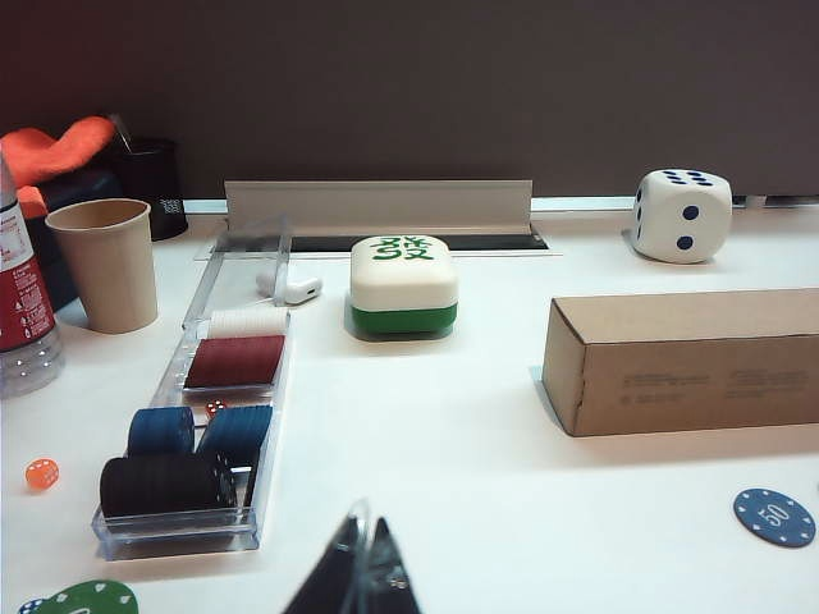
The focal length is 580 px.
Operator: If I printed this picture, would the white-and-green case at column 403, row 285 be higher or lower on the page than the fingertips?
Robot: higher
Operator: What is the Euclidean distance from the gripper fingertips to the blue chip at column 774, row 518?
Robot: 29.7 cm
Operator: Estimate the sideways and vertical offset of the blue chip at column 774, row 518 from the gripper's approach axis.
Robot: right by 19.4 cm, down by 16.6 cm
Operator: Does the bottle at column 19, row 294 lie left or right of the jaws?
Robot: left
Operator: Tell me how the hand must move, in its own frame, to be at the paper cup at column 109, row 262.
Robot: left by 22.9 cm, down by 10.5 cm, forward by 33.7 cm
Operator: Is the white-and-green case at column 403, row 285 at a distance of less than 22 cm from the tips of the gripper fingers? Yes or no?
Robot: no
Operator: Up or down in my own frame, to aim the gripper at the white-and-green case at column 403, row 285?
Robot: down
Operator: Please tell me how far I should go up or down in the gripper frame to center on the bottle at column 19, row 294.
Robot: down by 9.5 cm
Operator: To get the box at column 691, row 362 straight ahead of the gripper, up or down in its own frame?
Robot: down
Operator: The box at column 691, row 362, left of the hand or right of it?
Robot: right
